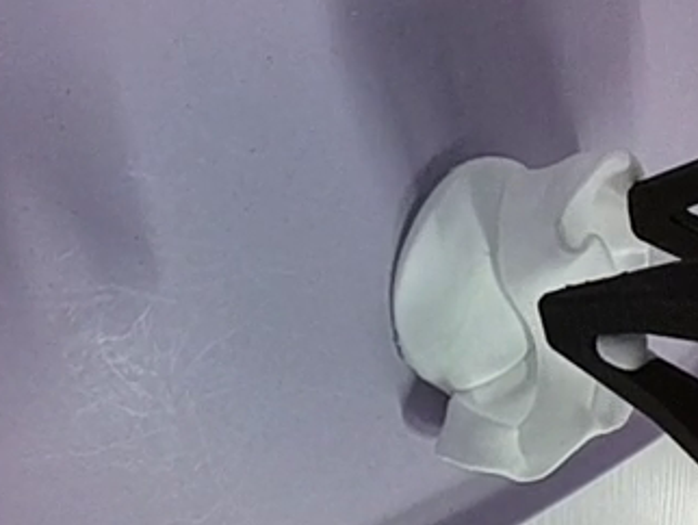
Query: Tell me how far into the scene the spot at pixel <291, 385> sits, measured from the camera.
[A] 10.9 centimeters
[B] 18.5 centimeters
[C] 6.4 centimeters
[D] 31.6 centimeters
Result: B
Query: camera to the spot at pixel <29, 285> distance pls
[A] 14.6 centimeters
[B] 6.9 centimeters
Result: A
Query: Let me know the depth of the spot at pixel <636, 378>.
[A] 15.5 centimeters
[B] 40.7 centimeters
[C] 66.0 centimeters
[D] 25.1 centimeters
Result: A
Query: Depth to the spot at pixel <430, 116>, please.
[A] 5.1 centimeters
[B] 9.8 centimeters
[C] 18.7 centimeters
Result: C
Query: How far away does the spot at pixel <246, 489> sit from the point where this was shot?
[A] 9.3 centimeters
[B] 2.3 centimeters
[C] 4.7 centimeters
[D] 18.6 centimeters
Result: D
